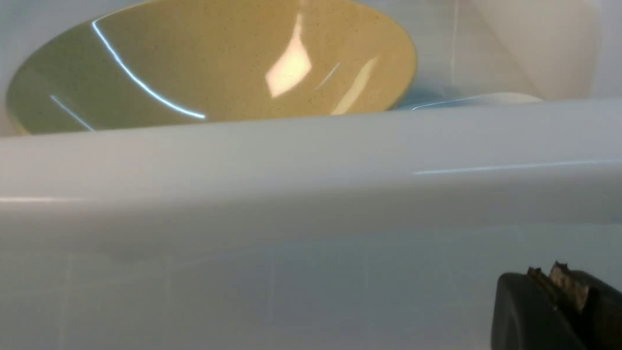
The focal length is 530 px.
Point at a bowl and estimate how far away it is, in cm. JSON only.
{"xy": [210, 60], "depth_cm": 38.3}
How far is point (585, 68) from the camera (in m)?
0.370
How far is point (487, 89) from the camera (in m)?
0.451
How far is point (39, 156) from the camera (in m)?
0.134
